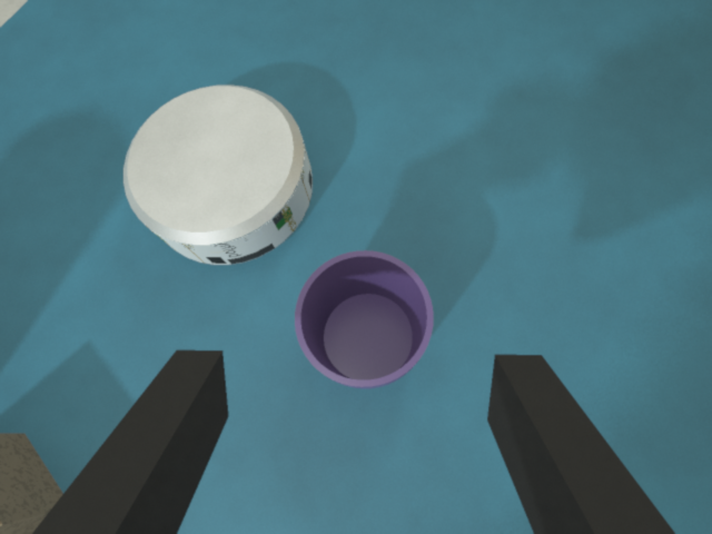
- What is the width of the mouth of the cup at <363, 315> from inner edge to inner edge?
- Roughly 0.046 m
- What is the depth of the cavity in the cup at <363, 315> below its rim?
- Roughly 0.042 m
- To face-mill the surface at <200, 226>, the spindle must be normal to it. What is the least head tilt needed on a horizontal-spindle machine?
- Roughly 89°
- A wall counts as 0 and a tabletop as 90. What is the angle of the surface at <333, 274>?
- Roughly 2°
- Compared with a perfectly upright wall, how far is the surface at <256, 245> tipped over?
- Roughly 0°
